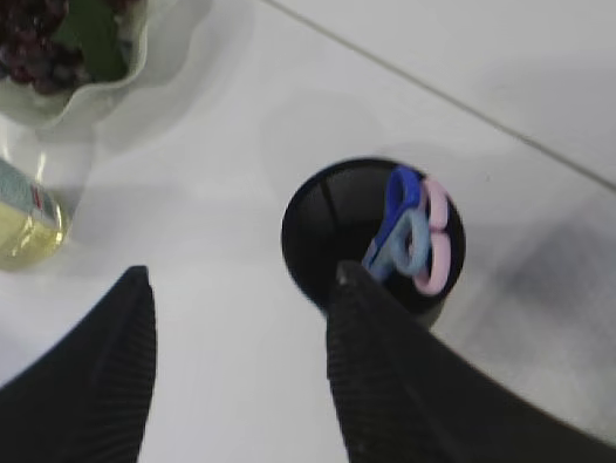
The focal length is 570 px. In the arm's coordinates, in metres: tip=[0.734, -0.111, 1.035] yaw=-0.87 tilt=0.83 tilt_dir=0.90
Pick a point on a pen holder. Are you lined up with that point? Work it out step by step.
Pen holder: pixel (333, 216)
Spot straight below the gripper: (321, 350)
Gap right in the image ≈ 0.015 m
Gap up in the image ≈ 0.071 m
Image right, in the arm's axes = (cos(yaw), sin(yaw)) = (cos(-0.87), sin(-0.87)) = (0.645, -0.764)
Image up, in the arm's axes = (-sin(yaw), cos(yaw)) = (0.764, 0.645)
Move = gap right · image right + gap up · image up = 0.015 · (0.645, -0.764) + 0.071 · (0.764, 0.645) = (0.064, 0.034) m
Target = tip + move = (0.734, -0.111) + (0.064, 0.034) = (0.798, -0.077) m
Length of the move = √(0.064² + 0.034²) = 0.072 m
Lined up (within 0.02 m)? 0.072 ≥ 0.02, so no
